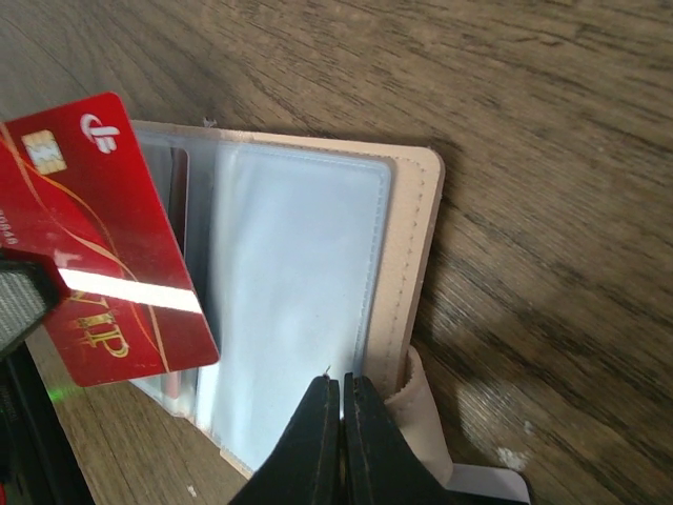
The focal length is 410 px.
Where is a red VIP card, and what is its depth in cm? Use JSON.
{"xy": [80, 205], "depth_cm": 11.7}
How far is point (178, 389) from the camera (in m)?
0.150
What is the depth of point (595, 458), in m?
0.072
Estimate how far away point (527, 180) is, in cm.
7.7
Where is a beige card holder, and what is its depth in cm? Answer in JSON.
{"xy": [393, 367], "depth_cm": 9.2}
